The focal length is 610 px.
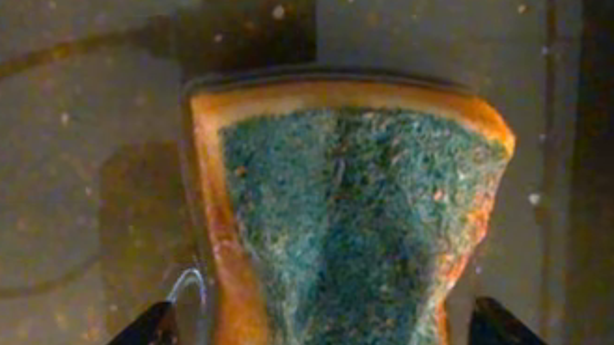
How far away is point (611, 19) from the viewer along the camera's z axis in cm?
12.4

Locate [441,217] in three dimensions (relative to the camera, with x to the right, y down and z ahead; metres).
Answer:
(0.021, 0.007, 0.096)

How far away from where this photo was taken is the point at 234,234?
9.6 cm

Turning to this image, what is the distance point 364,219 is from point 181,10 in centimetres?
5.4

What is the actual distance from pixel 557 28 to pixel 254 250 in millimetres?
79

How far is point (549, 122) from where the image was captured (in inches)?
5.03

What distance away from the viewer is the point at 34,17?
112mm

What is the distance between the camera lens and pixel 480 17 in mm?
121

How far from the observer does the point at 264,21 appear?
11.7cm

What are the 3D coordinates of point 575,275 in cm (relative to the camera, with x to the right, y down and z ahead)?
(6.0, 2.3, 13.6)

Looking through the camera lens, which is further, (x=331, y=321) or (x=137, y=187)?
(x=137, y=187)

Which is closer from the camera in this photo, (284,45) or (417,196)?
(417,196)

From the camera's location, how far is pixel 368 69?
12.1 cm

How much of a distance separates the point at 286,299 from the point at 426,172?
2.9 centimetres

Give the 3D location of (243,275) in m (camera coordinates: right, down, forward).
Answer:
(-0.010, 0.016, 0.097)

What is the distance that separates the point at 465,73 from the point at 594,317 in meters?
0.065

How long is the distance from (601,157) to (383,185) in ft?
0.212

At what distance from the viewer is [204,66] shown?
0.117m

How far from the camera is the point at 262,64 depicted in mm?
118

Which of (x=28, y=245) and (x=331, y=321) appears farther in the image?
(x=28, y=245)

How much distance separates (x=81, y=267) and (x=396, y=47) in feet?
0.251
